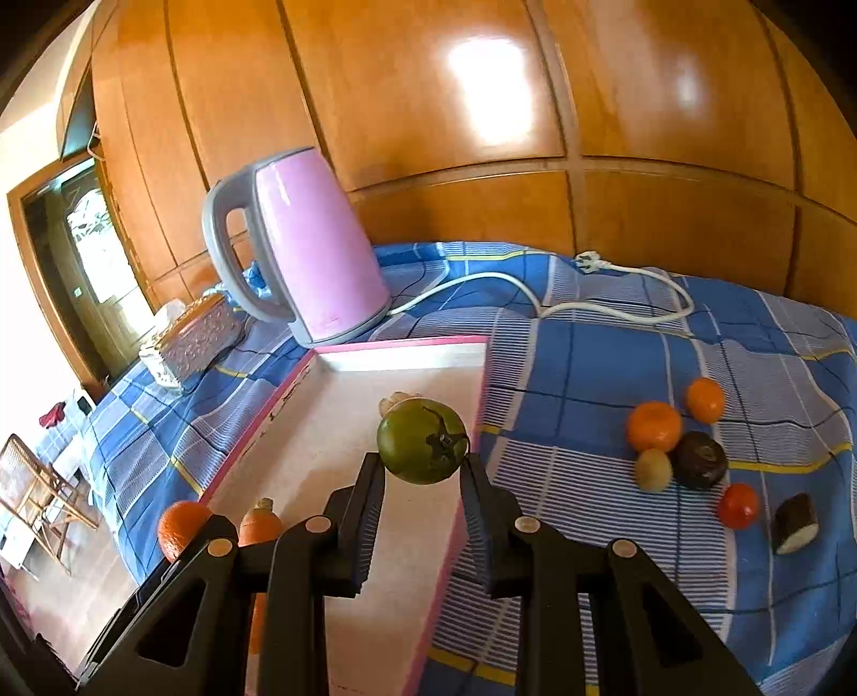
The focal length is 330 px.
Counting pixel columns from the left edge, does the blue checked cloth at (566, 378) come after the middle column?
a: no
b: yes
b
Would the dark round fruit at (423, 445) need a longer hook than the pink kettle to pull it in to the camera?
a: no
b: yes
a
